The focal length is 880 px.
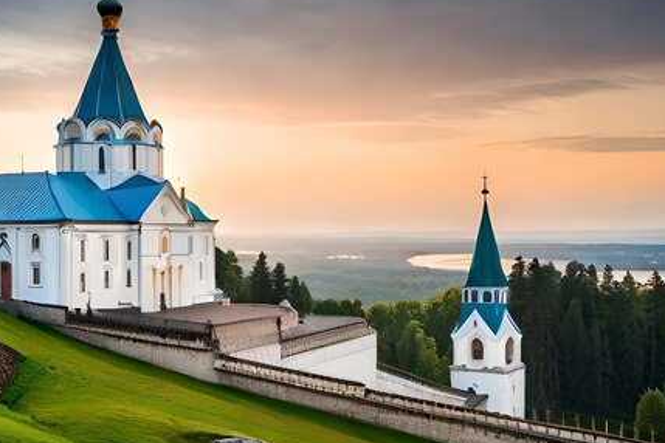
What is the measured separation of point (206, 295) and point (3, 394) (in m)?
29.3

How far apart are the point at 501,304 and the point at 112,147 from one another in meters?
24.8

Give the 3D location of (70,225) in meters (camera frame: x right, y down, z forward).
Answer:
(-13.50, 0.20, 44.72)

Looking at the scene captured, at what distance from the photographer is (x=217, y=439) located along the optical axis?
2149 centimetres

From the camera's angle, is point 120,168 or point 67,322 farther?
point 120,168

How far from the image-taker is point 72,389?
1050 inches

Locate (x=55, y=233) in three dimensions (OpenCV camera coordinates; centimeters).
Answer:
(-1432, 60, 4473)

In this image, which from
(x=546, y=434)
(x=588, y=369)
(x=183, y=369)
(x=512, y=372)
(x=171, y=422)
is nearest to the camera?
(x=171, y=422)

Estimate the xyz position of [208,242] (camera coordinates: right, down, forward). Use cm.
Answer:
(-776, 131, 5479)

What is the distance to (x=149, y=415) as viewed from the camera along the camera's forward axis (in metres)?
23.7

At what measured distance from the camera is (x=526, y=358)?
2830 inches

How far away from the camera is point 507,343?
5206 cm

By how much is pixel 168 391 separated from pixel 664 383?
177ft

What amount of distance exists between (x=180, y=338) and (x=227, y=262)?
41.2 metres

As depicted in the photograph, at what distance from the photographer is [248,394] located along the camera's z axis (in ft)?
113

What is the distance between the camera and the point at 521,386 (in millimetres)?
53272

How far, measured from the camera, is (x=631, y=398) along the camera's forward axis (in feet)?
240

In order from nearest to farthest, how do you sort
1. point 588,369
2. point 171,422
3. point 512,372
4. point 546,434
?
point 171,422, point 546,434, point 512,372, point 588,369

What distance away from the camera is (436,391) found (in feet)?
165

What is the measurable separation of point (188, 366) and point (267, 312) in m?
13.3

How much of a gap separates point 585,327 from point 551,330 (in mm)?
4500

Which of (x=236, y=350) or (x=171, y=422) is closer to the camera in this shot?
(x=171, y=422)

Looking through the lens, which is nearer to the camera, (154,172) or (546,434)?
(546,434)
